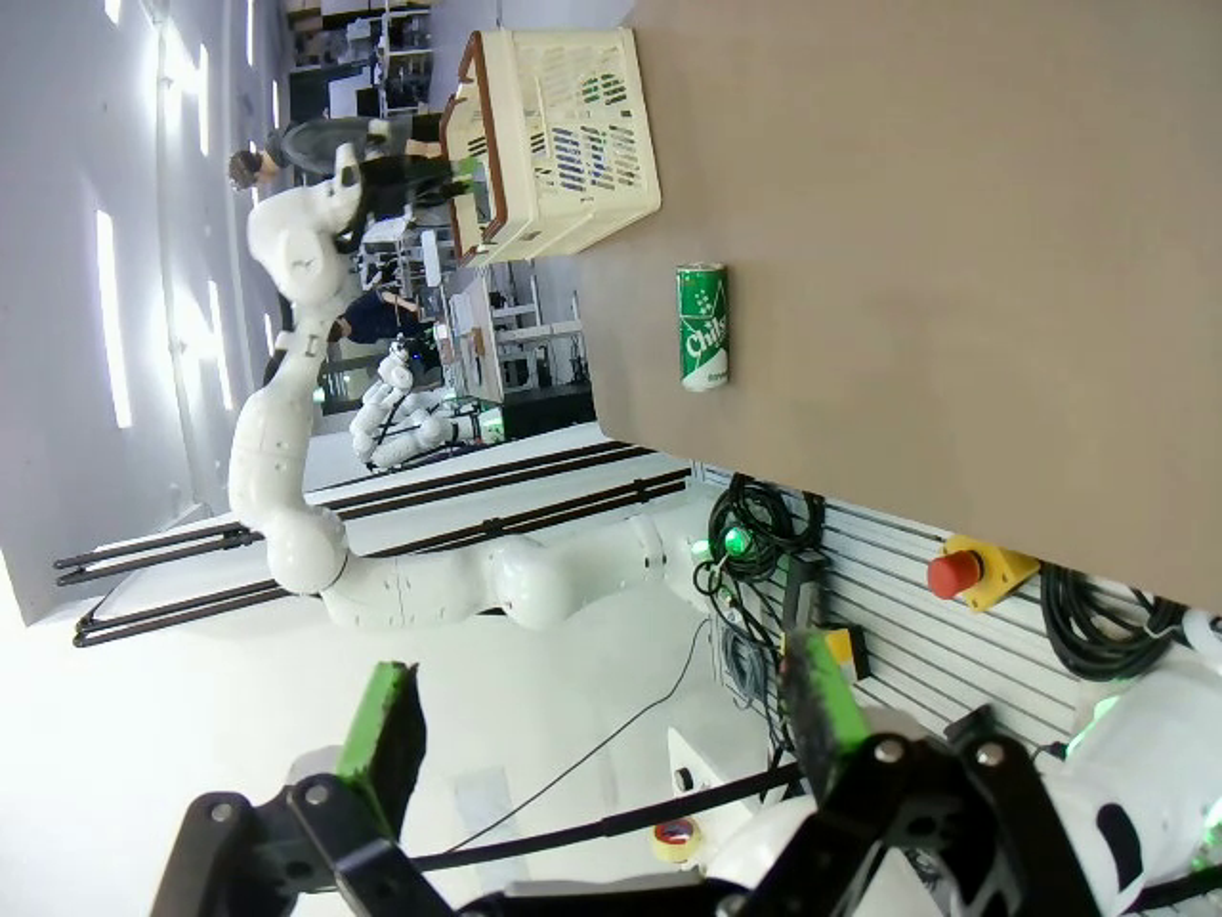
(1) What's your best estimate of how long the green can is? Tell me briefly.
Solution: 13.6 centimeters end to end.
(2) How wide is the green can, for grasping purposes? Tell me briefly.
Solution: Best guess: 4.9 centimeters.
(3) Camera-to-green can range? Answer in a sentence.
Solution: It's about 69.5 centimeters away.
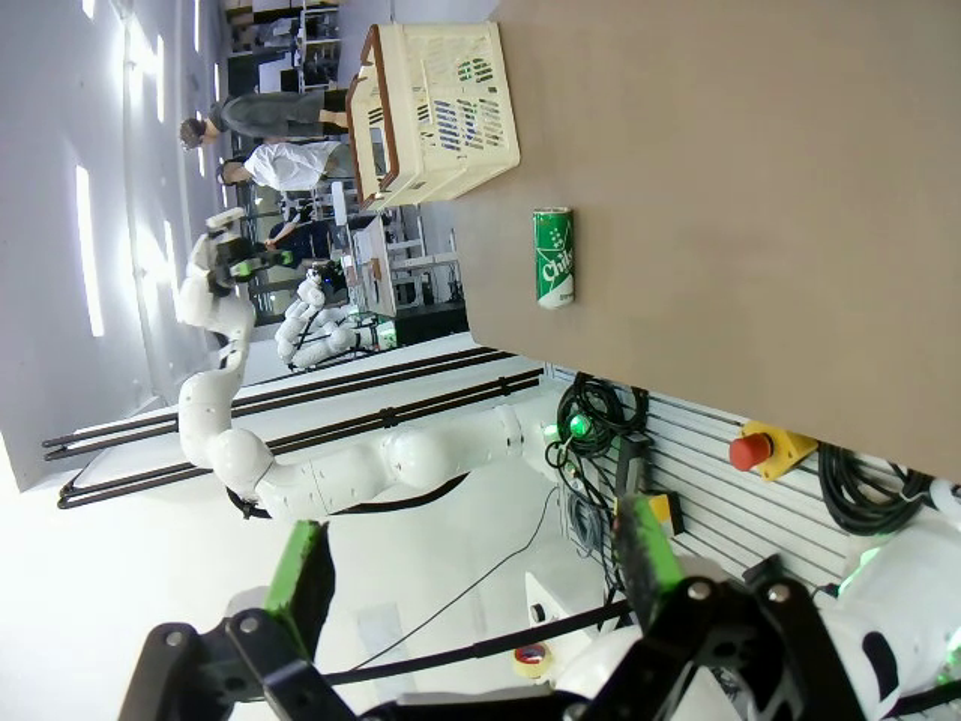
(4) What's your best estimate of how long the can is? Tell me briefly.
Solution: 13.8 centimeters end to end.
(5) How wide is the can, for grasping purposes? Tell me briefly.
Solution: Best guess: 4.9 centimeters.
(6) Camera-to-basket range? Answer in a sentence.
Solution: It's about 73.2 centimeters away.
